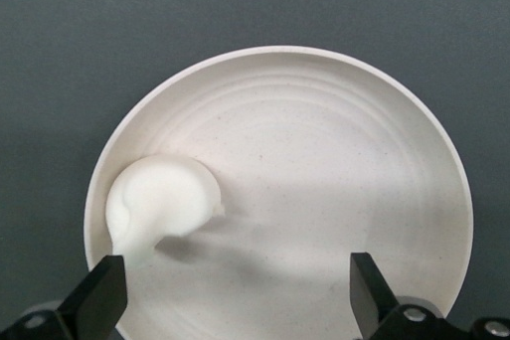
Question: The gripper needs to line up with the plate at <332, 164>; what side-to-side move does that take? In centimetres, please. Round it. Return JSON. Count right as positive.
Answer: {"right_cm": 5}

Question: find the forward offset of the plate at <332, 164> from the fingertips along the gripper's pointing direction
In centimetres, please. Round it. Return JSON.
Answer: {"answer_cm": 5}

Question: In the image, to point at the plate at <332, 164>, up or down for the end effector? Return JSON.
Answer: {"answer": "up"}

